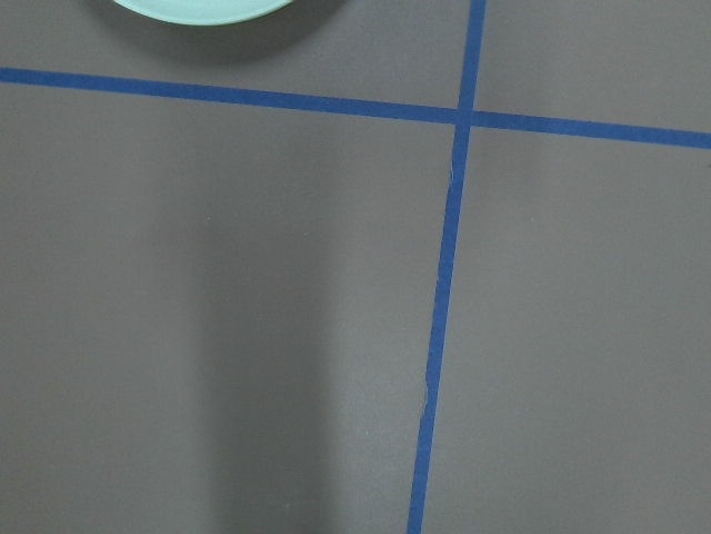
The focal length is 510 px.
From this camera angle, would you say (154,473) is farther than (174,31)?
Yes

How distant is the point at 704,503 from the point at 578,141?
269 millimetres

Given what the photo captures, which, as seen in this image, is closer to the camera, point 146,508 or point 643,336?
point 643,336

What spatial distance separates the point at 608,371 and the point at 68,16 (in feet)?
1.466

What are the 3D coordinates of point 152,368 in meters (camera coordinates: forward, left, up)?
(0.370, 0.147, -0.075)

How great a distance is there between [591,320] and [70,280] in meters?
0.368

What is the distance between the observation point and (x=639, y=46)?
1.103 feet

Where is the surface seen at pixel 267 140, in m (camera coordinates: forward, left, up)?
(0.353, 0.061, 0.086)

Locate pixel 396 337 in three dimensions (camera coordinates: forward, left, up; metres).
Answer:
(0.360, -0.028, -0.051)

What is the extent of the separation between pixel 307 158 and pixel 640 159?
0.224 meters

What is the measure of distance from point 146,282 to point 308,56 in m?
0.194

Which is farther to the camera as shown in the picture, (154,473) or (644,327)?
(154,473)

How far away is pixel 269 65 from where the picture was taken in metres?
0.348

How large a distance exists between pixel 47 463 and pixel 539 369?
1.200ft

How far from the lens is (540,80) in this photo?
1.119 feet

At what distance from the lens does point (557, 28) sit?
338mm

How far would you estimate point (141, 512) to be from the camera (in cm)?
37.9

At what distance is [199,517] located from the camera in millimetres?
377

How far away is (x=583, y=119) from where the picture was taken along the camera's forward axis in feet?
1.121

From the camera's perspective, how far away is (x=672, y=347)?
1.153 feet

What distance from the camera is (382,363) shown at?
1.187 feet
